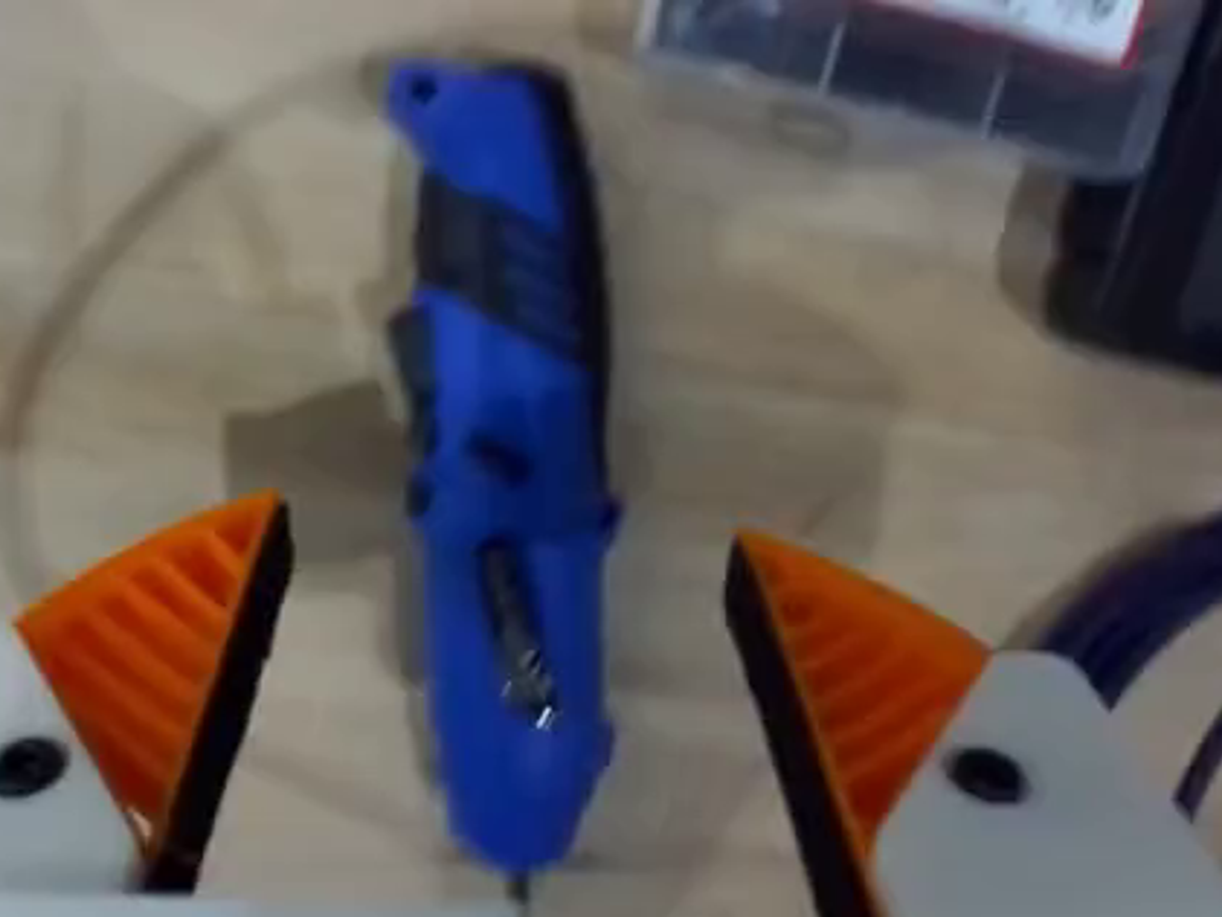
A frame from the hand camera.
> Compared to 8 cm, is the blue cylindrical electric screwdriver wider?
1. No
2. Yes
1.
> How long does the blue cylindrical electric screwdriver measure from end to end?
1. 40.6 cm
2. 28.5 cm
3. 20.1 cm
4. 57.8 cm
3.
